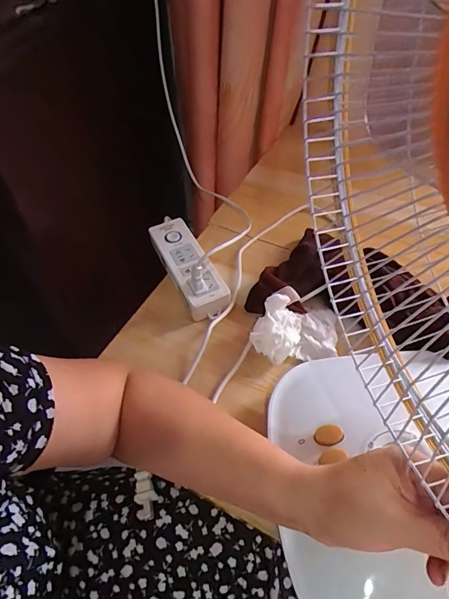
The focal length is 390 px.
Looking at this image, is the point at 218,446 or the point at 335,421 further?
the point at 335,421

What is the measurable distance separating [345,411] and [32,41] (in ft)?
1.55

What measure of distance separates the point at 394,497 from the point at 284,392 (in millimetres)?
171

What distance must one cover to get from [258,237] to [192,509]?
37.9cm

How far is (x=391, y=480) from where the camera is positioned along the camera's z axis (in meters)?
0.23

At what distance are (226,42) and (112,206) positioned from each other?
1.396ft

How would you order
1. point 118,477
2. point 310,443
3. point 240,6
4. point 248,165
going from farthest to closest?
point 248,165, point 240,6, point 118,477, point 310,443

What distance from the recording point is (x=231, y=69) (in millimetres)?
593

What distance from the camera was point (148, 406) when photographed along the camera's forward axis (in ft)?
1.10

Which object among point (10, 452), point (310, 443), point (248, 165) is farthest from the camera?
point (248, 165)

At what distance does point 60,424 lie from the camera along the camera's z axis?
29.2 cm

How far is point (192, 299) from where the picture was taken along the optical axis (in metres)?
0.49

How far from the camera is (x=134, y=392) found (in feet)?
1.13

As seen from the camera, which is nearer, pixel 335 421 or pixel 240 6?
pixel 335 421

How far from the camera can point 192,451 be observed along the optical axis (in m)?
0.31

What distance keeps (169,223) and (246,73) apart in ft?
0.89

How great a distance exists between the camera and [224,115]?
66.1 cm

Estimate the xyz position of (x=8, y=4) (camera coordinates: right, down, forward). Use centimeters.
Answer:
(-23.2, -31.7, 41.5)

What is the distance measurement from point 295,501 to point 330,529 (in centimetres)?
2.6

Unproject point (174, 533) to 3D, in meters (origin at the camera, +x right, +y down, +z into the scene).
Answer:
(-0.048, 0.224, 0.369)

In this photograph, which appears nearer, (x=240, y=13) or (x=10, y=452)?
(x=10, y=452)

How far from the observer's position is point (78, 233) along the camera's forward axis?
0.88 metres

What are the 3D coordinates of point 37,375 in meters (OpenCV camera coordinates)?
(-0.140, 0.057, 0.288)
